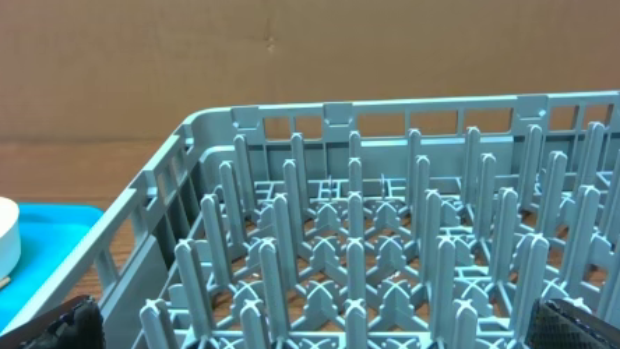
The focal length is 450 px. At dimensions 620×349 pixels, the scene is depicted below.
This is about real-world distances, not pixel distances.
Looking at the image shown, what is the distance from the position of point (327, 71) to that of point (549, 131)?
0.277 m

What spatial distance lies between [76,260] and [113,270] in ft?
0.122

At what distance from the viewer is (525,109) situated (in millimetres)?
437

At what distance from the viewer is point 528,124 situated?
44.2 centimetres

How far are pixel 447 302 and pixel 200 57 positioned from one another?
0.466 metres

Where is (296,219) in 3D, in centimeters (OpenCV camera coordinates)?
(-1.1, 3.8, 38.5)

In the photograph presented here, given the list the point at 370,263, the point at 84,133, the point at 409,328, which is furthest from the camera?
the point at 84,133

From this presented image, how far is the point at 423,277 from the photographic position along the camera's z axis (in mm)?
339

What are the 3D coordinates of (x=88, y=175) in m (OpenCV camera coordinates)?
(-0.286, 0.001, 0.591)

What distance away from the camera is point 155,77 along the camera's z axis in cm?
62.9

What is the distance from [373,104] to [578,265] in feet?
0.730

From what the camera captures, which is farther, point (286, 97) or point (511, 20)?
point (286, 97)

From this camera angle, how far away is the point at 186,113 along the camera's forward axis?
650mm

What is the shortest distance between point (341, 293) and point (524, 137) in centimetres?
25.1

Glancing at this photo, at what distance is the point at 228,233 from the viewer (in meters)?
0.410

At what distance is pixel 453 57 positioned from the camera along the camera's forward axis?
1.837ft

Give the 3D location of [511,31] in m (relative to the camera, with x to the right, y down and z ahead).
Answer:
(0.244, -0.173, 0.535)

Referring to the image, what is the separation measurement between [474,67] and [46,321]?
56.8 centimetres

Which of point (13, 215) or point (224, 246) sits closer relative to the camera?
point (224, 246)

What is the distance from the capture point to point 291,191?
0.370m

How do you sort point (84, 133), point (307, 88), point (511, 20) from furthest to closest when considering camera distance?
point (84, 133)
point (307, 88)
point (511, 20)

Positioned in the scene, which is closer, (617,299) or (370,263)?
(617,299)

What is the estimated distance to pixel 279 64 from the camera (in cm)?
59.5
